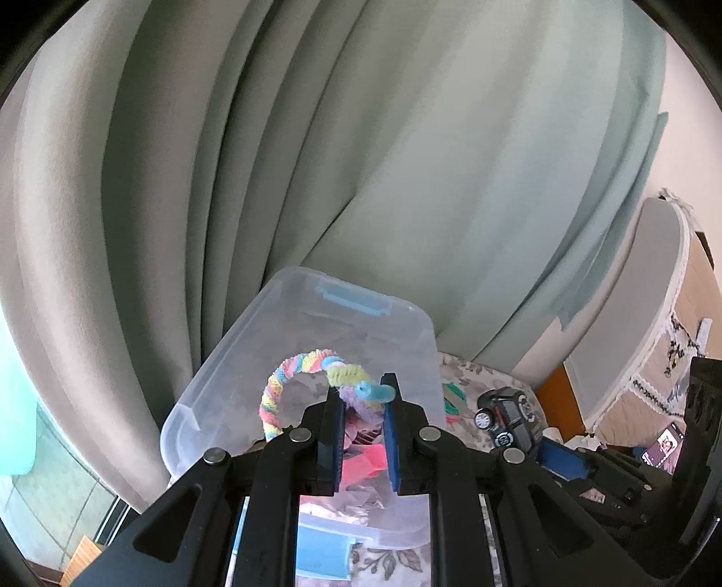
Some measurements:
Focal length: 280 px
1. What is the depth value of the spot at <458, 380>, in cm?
51.7
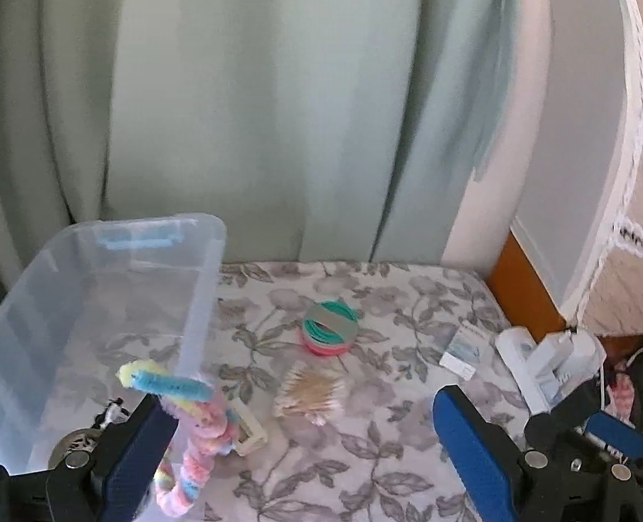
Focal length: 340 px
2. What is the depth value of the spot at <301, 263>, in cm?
50.9
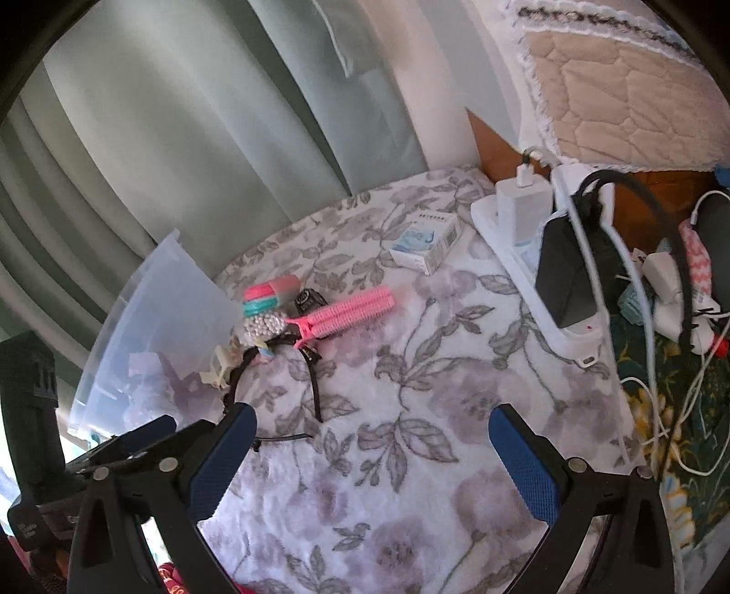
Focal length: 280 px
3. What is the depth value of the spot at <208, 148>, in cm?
31.0
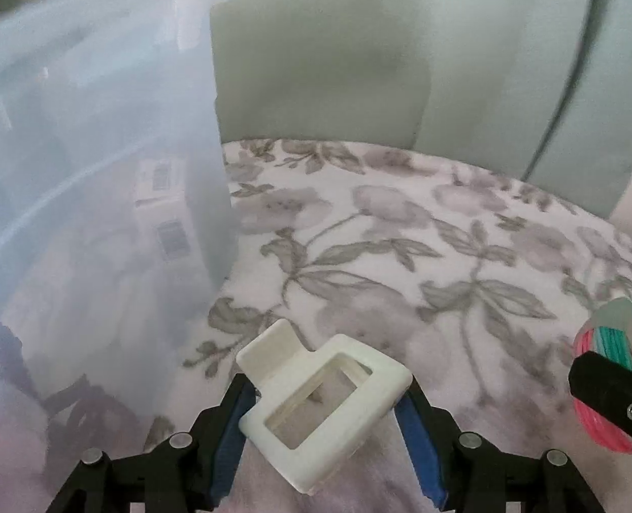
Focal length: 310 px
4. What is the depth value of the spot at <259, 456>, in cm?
10.6
